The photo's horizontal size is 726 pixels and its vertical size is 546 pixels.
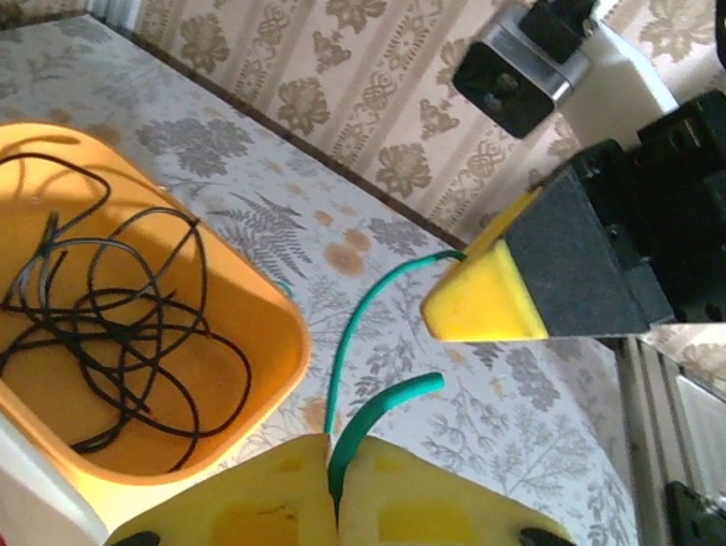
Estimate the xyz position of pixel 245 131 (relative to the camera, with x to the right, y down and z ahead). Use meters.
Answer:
(-0.126, -0.152, 0.602)

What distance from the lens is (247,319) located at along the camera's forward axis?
0.364 meters

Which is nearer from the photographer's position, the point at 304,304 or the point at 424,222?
the point at 304,304

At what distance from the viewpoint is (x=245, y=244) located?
47.2cm

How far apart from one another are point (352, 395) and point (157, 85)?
391mm

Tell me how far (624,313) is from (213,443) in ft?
0.771

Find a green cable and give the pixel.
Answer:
(348, 332)

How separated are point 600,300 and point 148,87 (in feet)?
1.728

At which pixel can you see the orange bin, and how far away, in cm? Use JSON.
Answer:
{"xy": [270, 345], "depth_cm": 35.9}

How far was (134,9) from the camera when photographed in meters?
0.663

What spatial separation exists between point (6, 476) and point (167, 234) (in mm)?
181

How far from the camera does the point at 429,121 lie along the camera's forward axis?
2.084 feet

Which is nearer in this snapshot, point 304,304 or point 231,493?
point 231,493

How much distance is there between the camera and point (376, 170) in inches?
26.89

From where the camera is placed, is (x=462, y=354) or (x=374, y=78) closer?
(x=462, y=354)

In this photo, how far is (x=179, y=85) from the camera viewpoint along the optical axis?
60.4cm

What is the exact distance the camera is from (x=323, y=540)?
0.063 meters

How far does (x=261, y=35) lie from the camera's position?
0.640 meters

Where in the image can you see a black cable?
[97, 316]

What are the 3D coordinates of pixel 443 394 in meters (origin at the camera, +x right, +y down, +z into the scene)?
(0.063, 0.096, 0.460)
